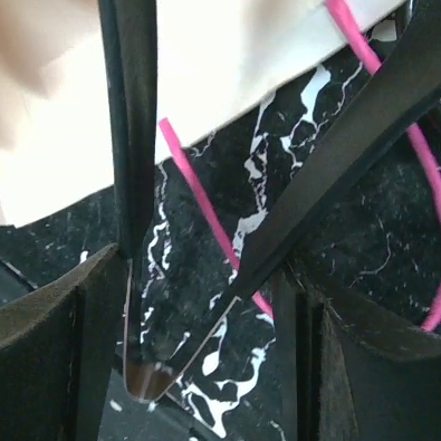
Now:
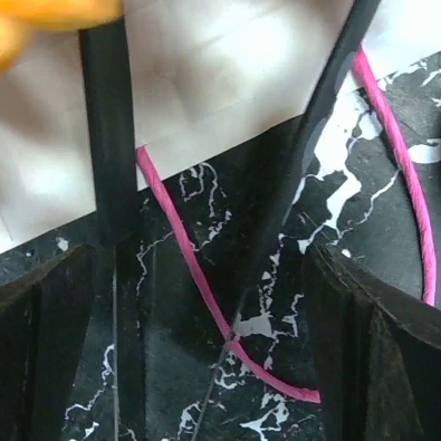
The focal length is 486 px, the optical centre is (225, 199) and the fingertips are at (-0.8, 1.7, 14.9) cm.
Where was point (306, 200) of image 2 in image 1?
[282, 98]
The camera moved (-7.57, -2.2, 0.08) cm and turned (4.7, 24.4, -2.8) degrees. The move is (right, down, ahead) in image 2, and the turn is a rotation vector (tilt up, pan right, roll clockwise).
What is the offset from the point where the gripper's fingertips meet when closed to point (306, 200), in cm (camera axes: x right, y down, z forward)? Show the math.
In image 1: (282, 98)
Lens distortion: small
Corrected for the turn = (282, 98) rotated by (-4.7, -24.4, 2.8) degrees = (75, 134)
Parallax in x = 75 - 306 = -231 px
Pixels from centre = 75 - 225 = -150 px
Depth = (focal length · move right - pixels from centre · move ahead) / parallax = (486 · (-7.57) - (-150) · 0.08) / (-231) = (-3679.02 - (-12)) / (-231) = -3667.02 / (-231) = 15.9 cm
Right of the camera = (x - centre x) · depth / focal length = (306 - 225) · 15.9 / 486 = 2.7 cm
Down from the camera = (y - centre y) · depth / focal length = (200 - 199) · 15.9 / 486 = 0.0 cm
From the fingertips = (right, down, depth) - fingertips = (2.7, 0.0, 15.9) - (-0.8, 1.7, 14.9) = (3.5, -1.7, 1.0) cm
Would closing now pinch that exact spot? no
